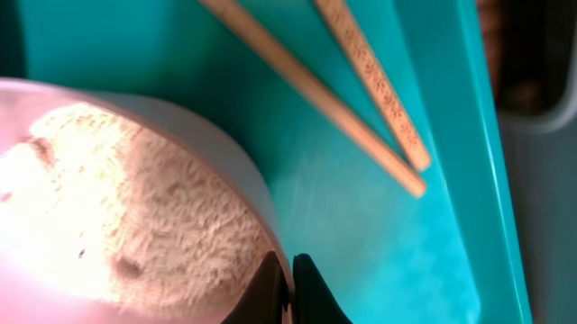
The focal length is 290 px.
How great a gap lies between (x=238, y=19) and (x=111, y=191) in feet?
0.244

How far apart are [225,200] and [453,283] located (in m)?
0.121

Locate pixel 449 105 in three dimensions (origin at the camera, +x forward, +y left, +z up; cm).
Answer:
(10.0, -5.5, 2.0)

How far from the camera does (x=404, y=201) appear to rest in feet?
0.400

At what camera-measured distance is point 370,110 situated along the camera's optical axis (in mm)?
105

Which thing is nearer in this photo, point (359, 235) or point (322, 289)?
point (322, 289)

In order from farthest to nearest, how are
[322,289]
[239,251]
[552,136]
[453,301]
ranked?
1. [453,301]
2. [239,251]
3. [552,136]
4. [322,289]

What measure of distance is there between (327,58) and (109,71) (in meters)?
0.073

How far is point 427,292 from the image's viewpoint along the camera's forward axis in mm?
146

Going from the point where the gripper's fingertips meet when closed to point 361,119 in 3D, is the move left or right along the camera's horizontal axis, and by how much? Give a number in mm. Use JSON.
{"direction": "right", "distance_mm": 27}

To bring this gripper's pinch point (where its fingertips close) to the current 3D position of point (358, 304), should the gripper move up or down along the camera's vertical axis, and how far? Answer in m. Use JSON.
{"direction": "down", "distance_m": 0.038}

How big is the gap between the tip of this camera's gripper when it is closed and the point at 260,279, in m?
0.024

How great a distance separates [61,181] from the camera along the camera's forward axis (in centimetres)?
10.5

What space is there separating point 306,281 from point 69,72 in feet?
0.331

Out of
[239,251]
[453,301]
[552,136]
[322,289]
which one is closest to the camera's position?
[322,289]

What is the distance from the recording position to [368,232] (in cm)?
12.8

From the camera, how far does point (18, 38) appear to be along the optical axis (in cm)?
9.2

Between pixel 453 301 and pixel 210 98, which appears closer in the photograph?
pixel 210 98

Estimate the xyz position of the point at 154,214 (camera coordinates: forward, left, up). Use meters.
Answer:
(0.107, 0.050, -0.019)

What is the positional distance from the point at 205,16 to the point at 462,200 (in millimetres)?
119

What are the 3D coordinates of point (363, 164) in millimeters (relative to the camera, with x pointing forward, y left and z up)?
(113, -29, 0)

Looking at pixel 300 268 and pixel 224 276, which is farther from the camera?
pixel 224 276

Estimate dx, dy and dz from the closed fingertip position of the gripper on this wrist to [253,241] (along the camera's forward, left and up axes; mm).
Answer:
(18, 13, 3)

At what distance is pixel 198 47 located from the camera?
9.4 cm

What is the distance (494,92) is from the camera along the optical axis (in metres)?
0.104

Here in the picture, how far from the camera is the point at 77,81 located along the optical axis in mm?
98

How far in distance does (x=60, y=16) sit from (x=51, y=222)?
73 mm
